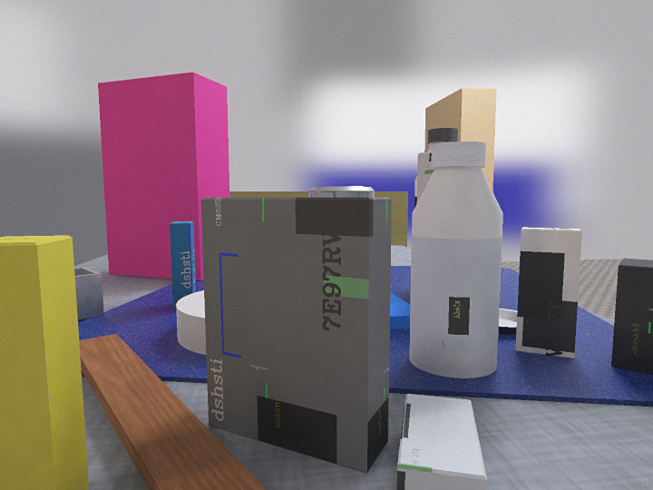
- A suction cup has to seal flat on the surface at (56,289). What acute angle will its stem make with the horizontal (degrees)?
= 0
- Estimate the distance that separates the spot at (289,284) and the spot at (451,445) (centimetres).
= 8.0
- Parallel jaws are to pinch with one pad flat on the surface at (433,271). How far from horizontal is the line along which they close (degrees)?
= 0
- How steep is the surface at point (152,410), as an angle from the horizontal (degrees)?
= 0
